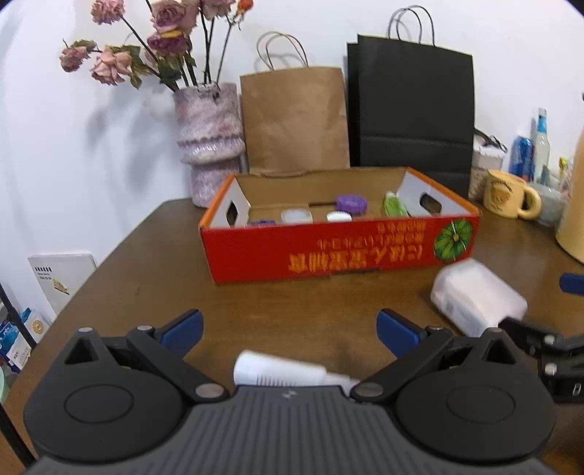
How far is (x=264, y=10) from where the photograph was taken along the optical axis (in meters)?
0.42

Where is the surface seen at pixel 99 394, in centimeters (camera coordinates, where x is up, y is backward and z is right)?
(-3.7, -4.7, -4.7)

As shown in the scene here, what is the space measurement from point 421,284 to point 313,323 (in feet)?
0.44

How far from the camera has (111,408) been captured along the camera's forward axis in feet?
0.14

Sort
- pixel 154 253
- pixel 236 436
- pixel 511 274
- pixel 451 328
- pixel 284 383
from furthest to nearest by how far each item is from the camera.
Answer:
pixel 154 253
pixel 511 274
pixel 451 328
pixel 284 383
pixel 236 436

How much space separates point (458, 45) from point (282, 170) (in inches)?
21.58

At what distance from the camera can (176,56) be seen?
1.140 ft

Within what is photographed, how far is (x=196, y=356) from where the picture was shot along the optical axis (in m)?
0.21

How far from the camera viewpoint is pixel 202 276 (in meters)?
0.32

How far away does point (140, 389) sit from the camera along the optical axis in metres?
0.05

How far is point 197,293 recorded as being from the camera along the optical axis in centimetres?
28.8

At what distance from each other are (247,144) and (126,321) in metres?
0.41

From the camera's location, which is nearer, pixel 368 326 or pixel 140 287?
pixel 368 326

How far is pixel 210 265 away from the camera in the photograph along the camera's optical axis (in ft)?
0.94

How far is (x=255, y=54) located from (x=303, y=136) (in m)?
0.22

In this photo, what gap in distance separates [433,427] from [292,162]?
518 millimetres

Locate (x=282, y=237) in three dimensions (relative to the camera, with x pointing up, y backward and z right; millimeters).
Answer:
(7, -271, -8)

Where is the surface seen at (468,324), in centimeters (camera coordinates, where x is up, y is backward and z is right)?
(-7.0, -19.3, 15.5)

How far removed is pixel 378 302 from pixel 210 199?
380mm

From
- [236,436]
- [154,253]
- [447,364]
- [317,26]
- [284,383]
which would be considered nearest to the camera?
[236,436]

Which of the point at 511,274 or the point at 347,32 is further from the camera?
the point at 347,32

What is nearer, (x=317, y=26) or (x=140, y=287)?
(x=140, y=287)

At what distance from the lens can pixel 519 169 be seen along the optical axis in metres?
0.54
